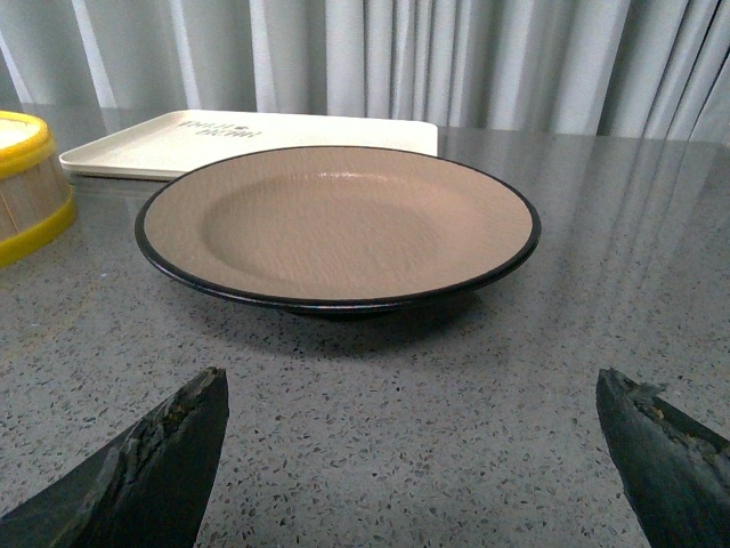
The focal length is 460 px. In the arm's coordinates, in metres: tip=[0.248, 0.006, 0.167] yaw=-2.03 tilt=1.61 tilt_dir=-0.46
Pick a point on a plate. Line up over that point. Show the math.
Plate: at (302, 228)
Going straight down, the gripper lands: below the image
Gap right in the image: about -0.050 m
Gap up in the image: about 0.201 m
Image right, in the arm's axes = (cos(yaw), sin(yaw)) = (cos(-2.03), sin(-2.03)) = (-0.443, -0.896)
Image up, in the arm's axes = (-sin(yaw), cos(yaw)) = (0.896, -0.443)
Move = gap right * image right + gap up * image up = -0.050 * (-0.443, -0.896) + 0.201 * (0.896, -0.443) = (0.202, -0.044) m
New position = tip + move = (0.248, 0.006) + (0.202, -0.044) = (0.450, -0.038) m
Length of the move = sqrt(0.202^2 + (-0.044)^2) = 0.207 m
Lined up already (within 0.02 m)? 0.207 >= 0.02, so no
